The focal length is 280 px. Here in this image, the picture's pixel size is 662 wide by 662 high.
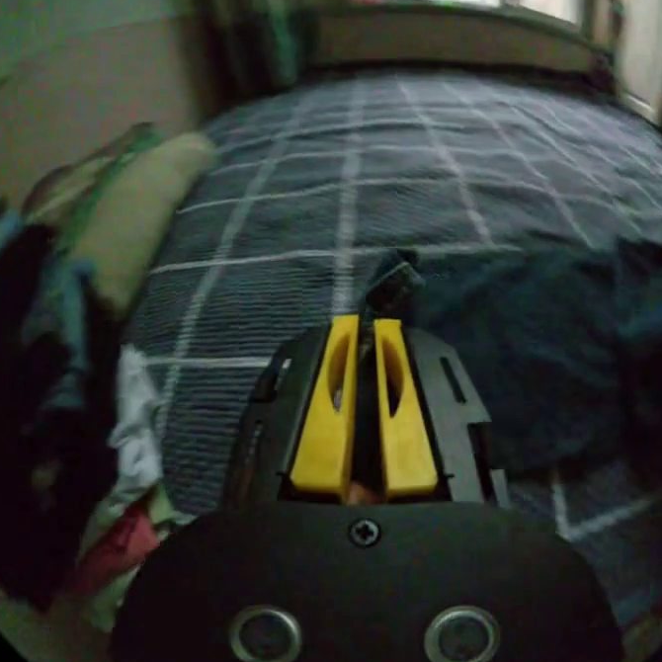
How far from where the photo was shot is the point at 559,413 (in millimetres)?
258

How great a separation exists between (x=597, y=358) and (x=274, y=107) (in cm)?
158.3

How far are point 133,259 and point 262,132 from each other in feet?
2.463

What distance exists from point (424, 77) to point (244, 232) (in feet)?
5.389

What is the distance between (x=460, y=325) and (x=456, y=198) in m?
0.322

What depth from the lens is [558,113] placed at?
2.714 ft

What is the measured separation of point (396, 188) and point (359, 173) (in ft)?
0.386

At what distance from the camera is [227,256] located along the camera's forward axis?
52.0 cm

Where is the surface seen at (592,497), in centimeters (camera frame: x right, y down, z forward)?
(29.2, 20.1, 19.6)

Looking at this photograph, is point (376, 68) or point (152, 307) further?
point (376, 68)

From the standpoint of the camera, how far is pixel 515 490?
23.1 centimetres

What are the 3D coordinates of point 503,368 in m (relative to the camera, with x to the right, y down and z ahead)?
(0.214, 0.049, 0.306)

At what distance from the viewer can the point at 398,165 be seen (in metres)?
0.603

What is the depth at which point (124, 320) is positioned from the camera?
0.486m

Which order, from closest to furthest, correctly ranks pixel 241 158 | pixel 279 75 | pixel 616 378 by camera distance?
pixel 616 378 < pixel 241 158 < pixel 279 75

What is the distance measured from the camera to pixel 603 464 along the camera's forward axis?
0.690 ft

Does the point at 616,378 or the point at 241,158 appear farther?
the point at 241,158

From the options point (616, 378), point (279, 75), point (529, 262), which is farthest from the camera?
point (279, 75)

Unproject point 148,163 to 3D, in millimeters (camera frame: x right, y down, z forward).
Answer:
(-483, -415, 559)

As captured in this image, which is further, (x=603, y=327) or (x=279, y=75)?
(x=279, y=75)

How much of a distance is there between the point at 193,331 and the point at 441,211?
1.632 ft

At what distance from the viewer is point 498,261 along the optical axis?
397 millimetres

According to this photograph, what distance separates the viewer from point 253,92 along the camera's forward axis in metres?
1.411
